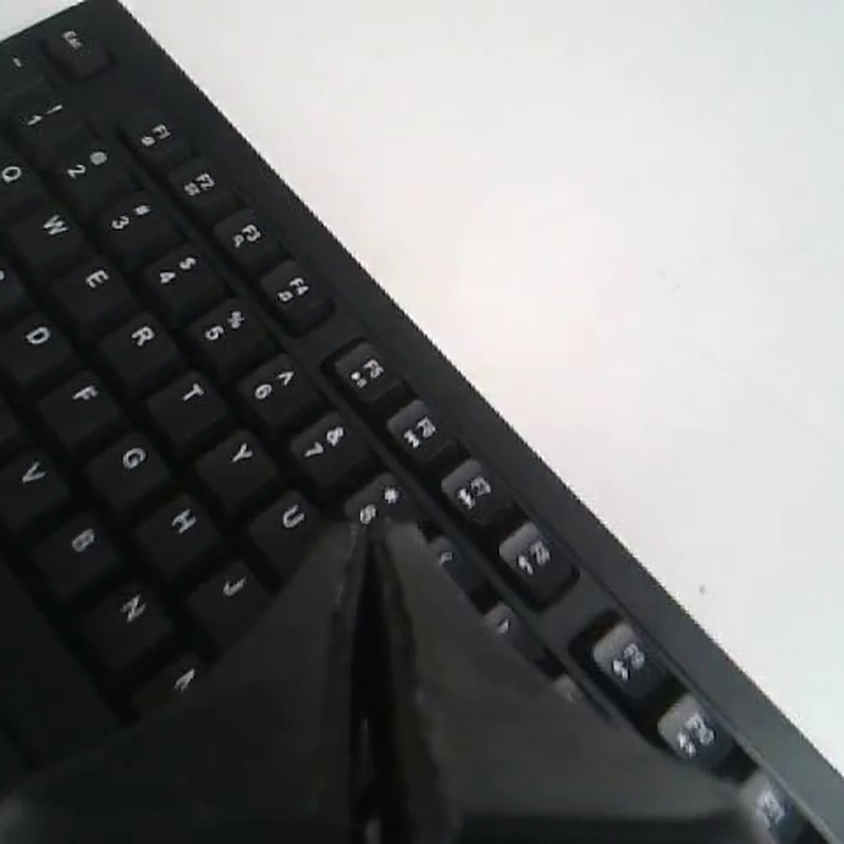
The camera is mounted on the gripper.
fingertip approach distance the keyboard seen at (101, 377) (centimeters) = 8.9
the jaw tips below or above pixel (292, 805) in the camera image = above
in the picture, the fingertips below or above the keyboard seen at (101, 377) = below
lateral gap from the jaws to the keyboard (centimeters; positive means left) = +5.9
